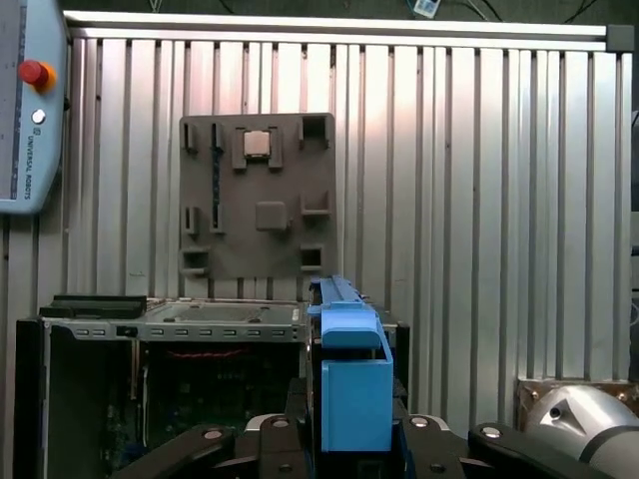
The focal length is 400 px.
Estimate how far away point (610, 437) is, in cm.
43.7
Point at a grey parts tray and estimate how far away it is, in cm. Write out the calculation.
Location: (256, 172)
Endpoints: (256, 114), (259, 276)
Span in the image = √((259 - 256)² + (276 - 114)²) = 162 px
Physical span ≈ 21.7 cm
Depth = focal length × physical span / span in the image = 400 × 21.7 / 162 = 53.6 cm
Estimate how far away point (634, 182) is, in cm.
55.3
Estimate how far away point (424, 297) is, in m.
0.539
